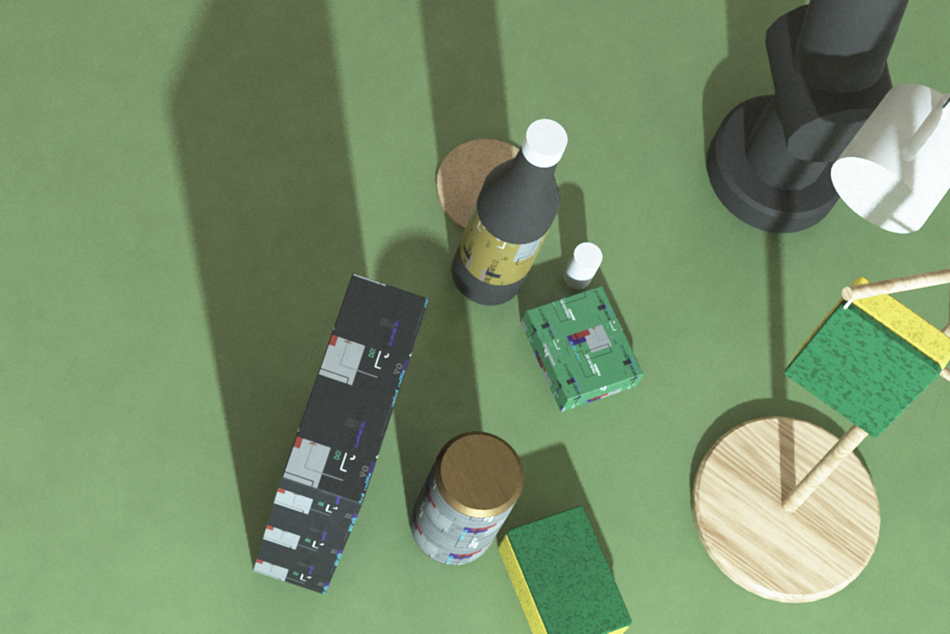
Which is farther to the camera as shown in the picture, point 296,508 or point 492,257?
point 492,257

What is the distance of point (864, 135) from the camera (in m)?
1.59

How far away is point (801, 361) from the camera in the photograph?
134.9 cm

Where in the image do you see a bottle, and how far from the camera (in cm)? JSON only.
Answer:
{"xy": [510, 219], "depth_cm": 167.6}

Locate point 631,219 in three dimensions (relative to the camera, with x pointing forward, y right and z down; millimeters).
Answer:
(1863, 130, -81)

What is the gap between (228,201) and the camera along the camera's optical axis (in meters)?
1.80

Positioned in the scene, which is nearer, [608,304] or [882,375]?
[882,375]

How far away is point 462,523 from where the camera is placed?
63.85 inches

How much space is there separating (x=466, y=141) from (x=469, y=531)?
37.9 centimetres

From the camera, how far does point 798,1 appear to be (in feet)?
6.50

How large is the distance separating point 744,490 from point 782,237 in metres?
0.24

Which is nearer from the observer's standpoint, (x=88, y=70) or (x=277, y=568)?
(x=277, y=568)

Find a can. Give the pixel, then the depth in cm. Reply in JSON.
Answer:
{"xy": [466, 497], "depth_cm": 160.6}

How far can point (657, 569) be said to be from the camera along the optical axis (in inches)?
68.57

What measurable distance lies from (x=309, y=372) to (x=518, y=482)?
8.86 inches

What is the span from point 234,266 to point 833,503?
511 millimetres

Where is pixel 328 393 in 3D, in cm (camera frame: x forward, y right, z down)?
(152.4, -10.0, 5.2)

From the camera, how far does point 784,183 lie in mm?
1850

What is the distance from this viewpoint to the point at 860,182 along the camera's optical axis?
5.255ft
